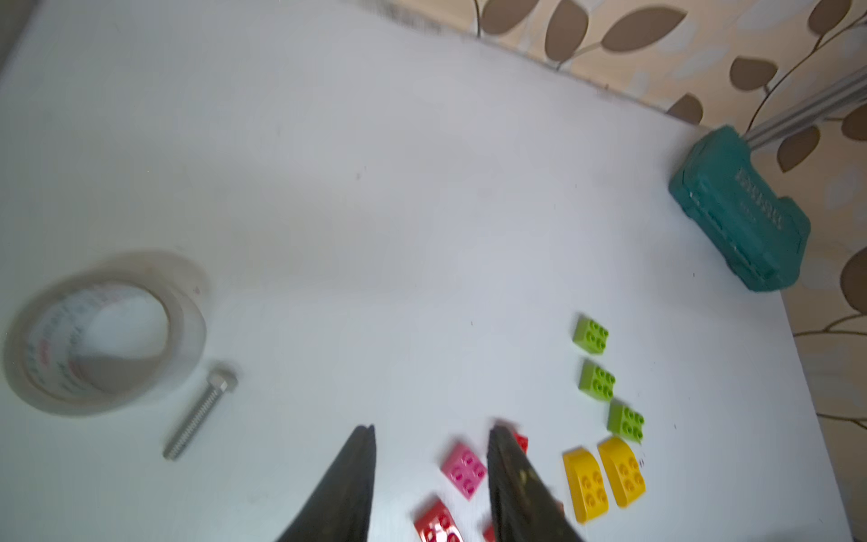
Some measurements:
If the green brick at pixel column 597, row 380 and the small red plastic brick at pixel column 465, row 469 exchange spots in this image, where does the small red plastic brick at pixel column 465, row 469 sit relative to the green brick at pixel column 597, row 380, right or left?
right

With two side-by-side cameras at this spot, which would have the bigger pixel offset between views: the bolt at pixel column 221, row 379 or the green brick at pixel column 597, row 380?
the bolt

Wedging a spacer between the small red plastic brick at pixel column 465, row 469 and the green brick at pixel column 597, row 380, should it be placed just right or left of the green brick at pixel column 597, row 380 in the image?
left

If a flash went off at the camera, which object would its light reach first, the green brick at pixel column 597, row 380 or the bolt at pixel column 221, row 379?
the bolt

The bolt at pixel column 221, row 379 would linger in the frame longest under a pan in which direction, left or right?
left

